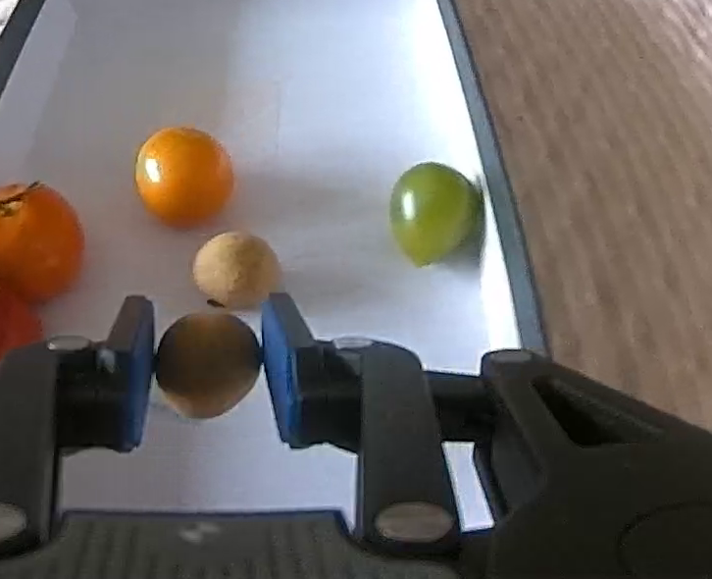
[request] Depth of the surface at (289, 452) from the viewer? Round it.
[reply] From the lens, the surface at (289, 452) is about 8 inches away.
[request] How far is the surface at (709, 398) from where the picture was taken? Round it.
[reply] Looking through the camera, the surface at (709, 398) is about 8 inches away.
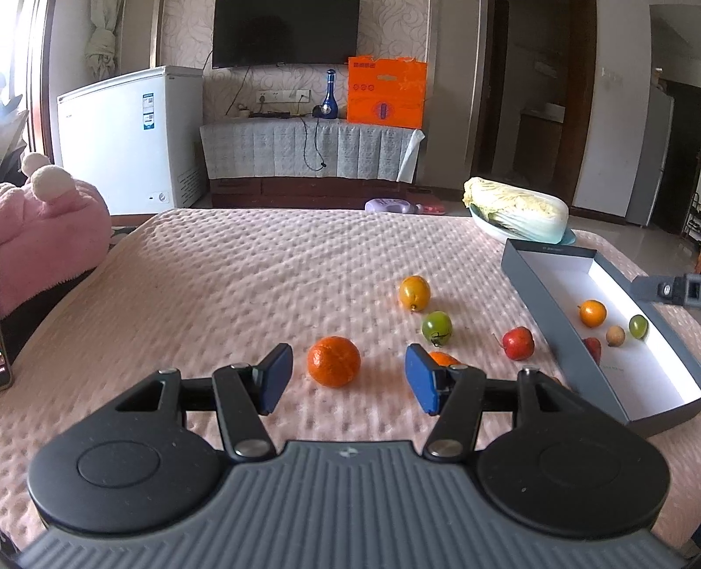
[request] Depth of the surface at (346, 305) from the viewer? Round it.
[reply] From the lens, the surface at (346, 305) is about 13 inches away.
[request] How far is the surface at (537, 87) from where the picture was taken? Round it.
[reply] Looking through the camera, the surface at (537, 87) is about 107 inches away.
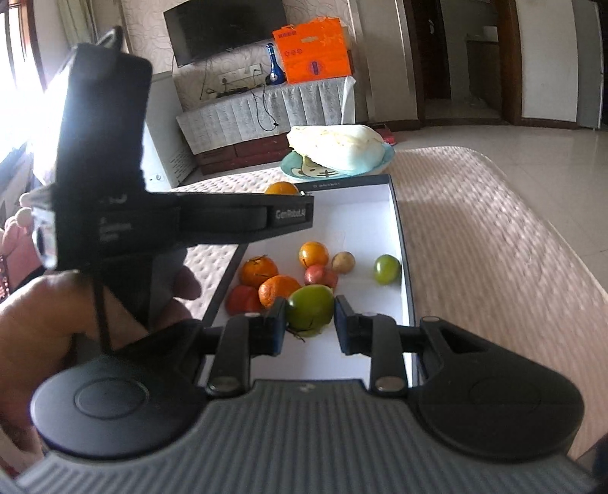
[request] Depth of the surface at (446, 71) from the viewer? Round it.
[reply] From the lens, the surface at (446, 71) is about 104 inches away.
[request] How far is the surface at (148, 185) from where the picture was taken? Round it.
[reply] Looking through the camera, the surface at (148, 185) is about 71 inches away.
